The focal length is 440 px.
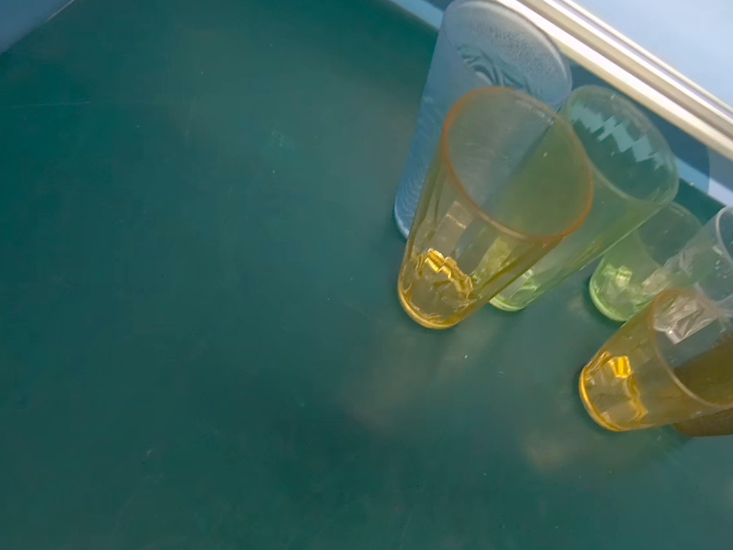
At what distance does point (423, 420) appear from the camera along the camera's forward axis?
0.933 ft

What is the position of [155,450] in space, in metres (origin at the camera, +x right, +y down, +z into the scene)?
(-0.111, 0.090, 0.248)

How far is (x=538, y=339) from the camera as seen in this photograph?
33.9cm

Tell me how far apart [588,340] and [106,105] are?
39.5cm

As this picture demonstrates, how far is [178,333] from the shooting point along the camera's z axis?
0.28 meters

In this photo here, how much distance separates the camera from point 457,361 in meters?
0.31

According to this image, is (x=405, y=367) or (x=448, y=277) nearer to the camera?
(x=448, y=277)

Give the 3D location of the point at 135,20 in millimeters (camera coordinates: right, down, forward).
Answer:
(-168, -174, 409)

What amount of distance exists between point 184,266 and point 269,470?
0.440 ft

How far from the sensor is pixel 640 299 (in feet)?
1.10

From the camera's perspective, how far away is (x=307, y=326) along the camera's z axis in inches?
11.97

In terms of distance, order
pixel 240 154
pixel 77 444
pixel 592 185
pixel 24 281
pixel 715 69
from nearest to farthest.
pixel 592 185 < pixel 77 444 < pixel 24 281 < pixel 240 154 < pixel 715 69

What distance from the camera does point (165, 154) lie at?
1.148ft

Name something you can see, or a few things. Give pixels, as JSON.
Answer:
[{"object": "tall amber glass", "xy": [489, 212]}]

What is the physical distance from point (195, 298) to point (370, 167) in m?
0.17

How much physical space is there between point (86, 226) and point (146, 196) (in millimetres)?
39

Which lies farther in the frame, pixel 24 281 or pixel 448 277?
pixel 24 281

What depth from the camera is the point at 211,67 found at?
1.323 ft
